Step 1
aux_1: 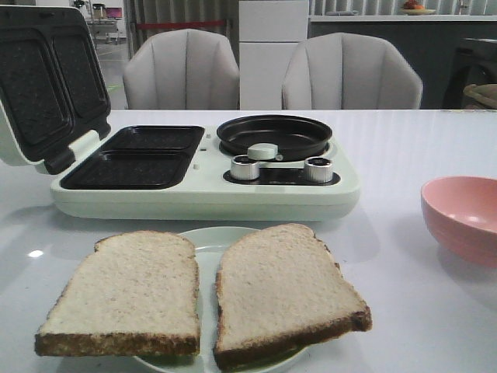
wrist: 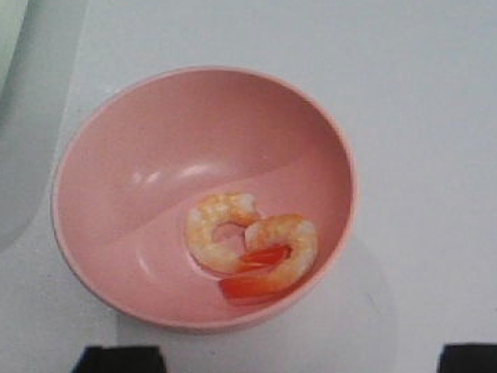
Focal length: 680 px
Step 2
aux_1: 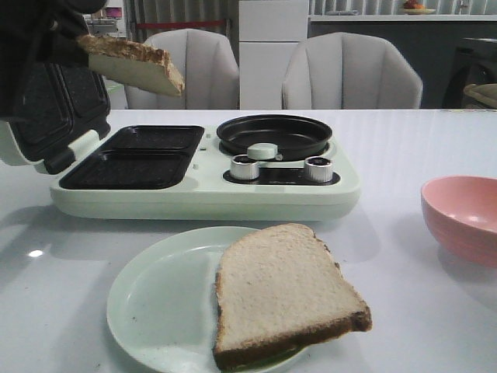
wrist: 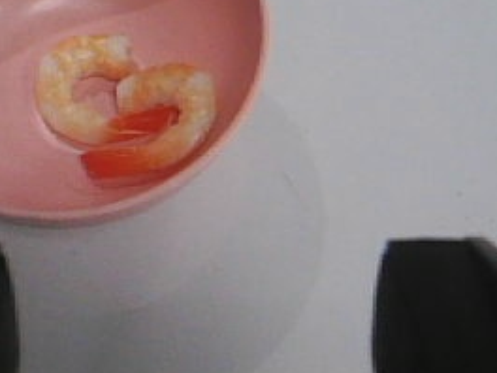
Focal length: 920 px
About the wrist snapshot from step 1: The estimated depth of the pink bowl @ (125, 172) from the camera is 34.2 cm.
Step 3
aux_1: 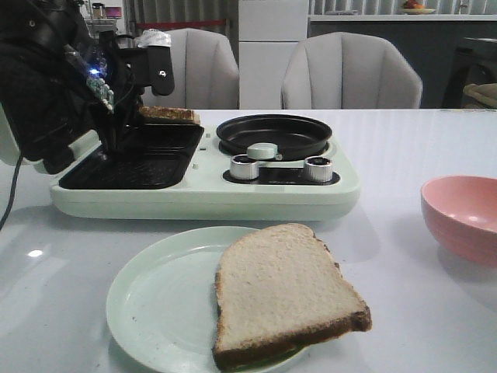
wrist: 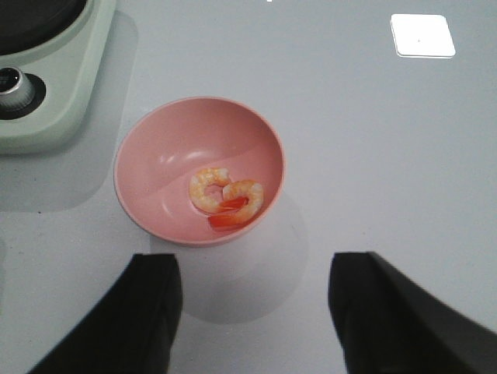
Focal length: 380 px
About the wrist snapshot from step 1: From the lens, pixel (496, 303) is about 33.4 cm away.
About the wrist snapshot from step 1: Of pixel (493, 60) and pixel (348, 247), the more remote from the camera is pixel (493, 60).
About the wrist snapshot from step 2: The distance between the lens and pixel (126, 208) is 27.4 cm.
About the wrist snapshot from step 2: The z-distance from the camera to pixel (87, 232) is 33.5 cm.
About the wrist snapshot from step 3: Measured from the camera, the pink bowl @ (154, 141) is 33.4 cm away.
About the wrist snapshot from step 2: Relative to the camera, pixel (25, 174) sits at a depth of 32.8 cm.
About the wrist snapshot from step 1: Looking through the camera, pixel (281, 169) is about 35.6 cm away.
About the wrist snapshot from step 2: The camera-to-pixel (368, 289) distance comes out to 33.6 cm.
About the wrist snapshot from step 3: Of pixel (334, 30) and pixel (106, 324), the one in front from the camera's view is pixel (106, 324).
